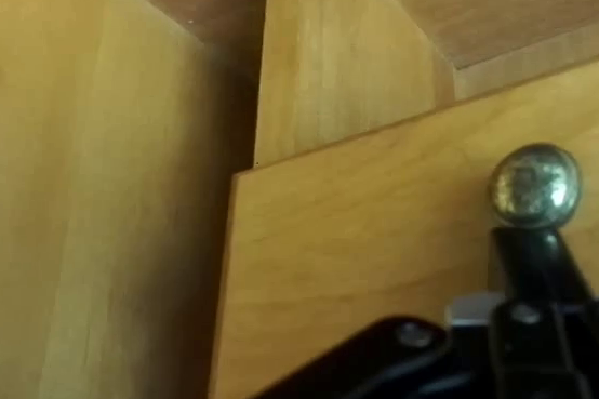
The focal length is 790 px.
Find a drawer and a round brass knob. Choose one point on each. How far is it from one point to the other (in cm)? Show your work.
Drawer: at (384, 240), depth ≈ 20.5 cm
Round brass knob: at (534, 186), depth ≈ 18.0 cm
Gap in the image plane ≈ 3.7 cm
Depth gap = 20.5 − 18.0 = 2.5 cm
Straight-line distance = √(gap in the image plane² + depth gap²) = √(3.7² + 2.5²) = 4.5 cm
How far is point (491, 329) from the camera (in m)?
0.12
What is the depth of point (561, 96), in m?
0.20
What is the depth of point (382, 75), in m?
0.35
